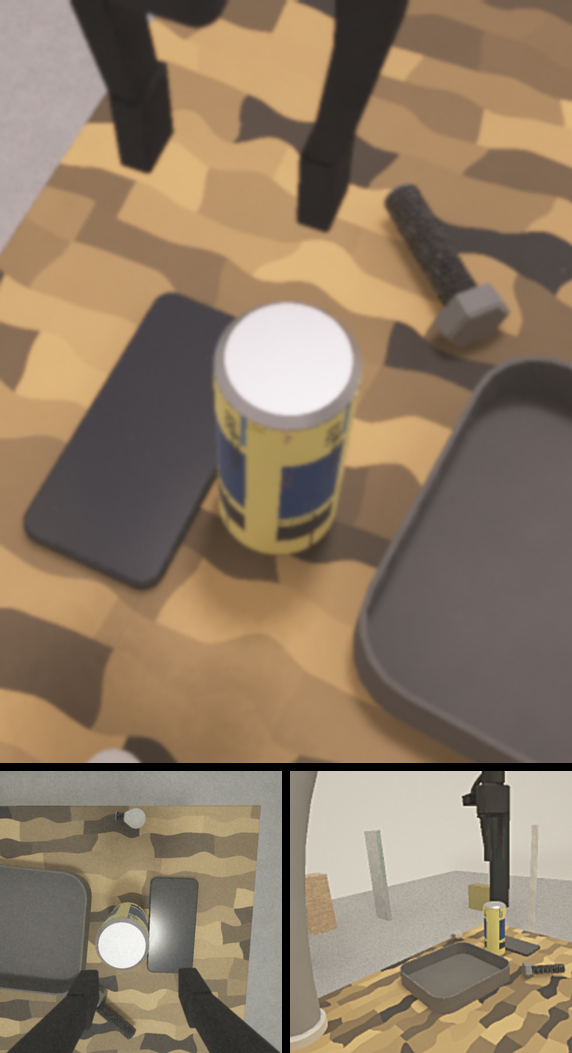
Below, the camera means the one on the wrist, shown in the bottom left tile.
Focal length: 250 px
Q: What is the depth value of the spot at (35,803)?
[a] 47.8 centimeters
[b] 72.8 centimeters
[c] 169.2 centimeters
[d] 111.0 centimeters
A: d
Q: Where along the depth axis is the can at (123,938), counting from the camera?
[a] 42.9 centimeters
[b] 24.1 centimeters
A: b
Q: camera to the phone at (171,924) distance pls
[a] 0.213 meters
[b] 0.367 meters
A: b
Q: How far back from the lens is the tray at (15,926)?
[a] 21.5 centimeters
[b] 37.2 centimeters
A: b
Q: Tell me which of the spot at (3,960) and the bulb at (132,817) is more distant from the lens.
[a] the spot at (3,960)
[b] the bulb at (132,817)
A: a
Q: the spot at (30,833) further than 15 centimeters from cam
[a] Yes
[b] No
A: a
